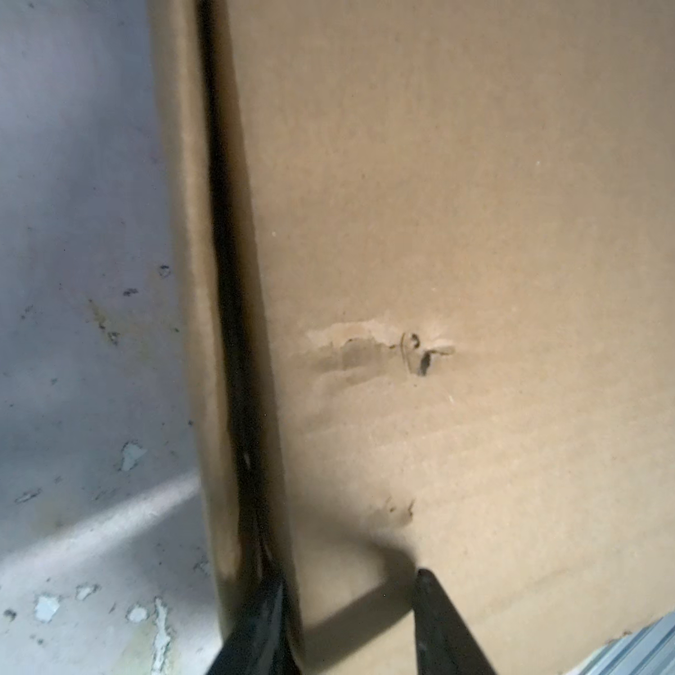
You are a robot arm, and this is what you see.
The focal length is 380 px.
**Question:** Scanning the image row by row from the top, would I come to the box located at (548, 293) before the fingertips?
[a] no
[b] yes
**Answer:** [b]

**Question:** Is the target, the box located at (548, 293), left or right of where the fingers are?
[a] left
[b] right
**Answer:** [b]

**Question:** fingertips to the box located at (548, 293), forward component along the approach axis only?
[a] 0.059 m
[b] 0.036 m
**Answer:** [b]

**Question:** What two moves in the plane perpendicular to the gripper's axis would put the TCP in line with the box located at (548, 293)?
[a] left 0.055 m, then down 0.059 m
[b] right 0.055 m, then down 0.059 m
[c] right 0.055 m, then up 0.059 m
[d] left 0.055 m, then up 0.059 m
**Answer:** [c]

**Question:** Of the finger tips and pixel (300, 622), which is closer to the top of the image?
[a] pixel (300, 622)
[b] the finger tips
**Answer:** [b]

